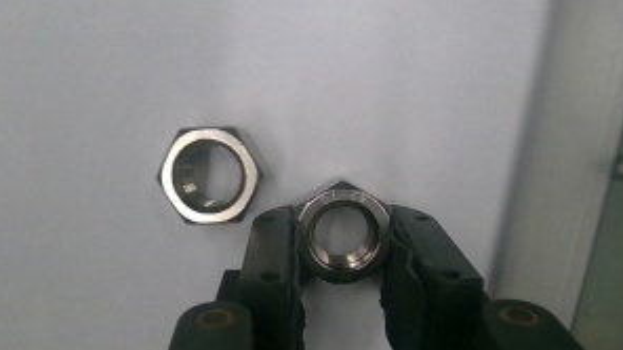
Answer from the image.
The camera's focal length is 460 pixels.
Operator: How broad is the nut located at (203, 207)? Reply in plain English.
Robot: I'd estimate 0.9 inches.
